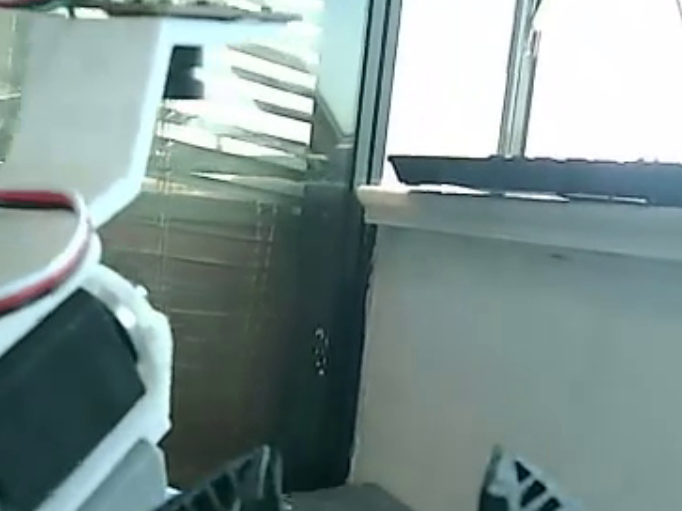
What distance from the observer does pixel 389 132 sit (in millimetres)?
743

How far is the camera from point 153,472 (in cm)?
14.7

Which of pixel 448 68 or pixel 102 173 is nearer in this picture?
pixel 102 173

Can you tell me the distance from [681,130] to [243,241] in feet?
1.775

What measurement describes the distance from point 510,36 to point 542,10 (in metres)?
0.048

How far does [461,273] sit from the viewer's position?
0.640 metres

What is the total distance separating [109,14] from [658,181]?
0.385 m

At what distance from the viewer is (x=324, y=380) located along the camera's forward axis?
2.431 ft

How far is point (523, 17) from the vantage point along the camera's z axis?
817 mm

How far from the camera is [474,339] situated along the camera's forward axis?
0.626 metres

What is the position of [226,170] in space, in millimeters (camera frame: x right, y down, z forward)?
(-93, -69, 695)

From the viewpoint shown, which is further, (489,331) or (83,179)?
(489,331)

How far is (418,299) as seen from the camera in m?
0.683

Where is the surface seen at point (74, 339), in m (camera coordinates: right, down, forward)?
(-0.040, 0.013, 0.128)

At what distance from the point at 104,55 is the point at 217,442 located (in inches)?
23.28

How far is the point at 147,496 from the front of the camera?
0.486 ft

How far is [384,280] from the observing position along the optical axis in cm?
72.0

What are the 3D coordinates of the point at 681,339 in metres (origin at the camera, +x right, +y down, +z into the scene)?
(0.195, 0.048, 0.485)

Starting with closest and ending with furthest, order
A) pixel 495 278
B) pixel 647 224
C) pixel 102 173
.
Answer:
pixel 102 173 < pixel 647 224 < pixel 495 278

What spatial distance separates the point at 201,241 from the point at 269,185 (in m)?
0.077

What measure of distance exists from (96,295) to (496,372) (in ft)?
1.645

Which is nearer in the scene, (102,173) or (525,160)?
(102,173)

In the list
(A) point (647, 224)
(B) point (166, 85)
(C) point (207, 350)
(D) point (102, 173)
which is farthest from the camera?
(C) point (207, 350)
